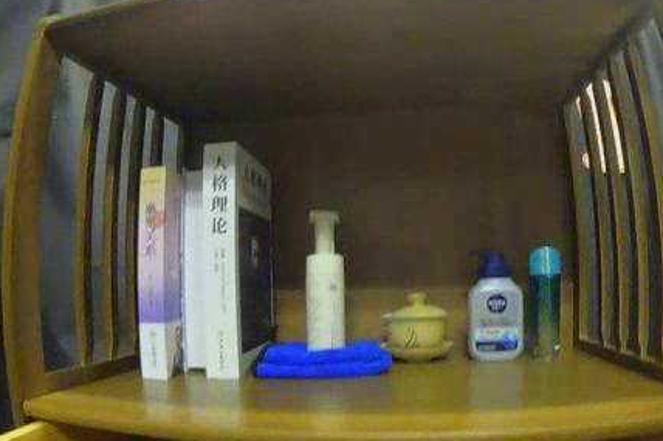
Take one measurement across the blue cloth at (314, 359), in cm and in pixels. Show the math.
Real size ≈ 12.9 cm
Opposite edges: (257, 362), (389, 357)
Size in pixels = √((389 - 257)² + (362 - 357)²) = 132 px
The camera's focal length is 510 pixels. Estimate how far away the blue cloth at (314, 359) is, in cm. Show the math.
Distance = focal length · real size / size in pixels = 510 · 12.9 / 132 = 49.8 cm
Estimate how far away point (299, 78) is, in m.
0.522
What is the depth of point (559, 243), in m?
0.614
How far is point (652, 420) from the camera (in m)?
0.277
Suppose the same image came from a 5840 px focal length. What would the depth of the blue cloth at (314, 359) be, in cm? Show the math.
Distance = focal length · real size / size in pixels = 5840 · 12.9 / 132 = 570.7 cm
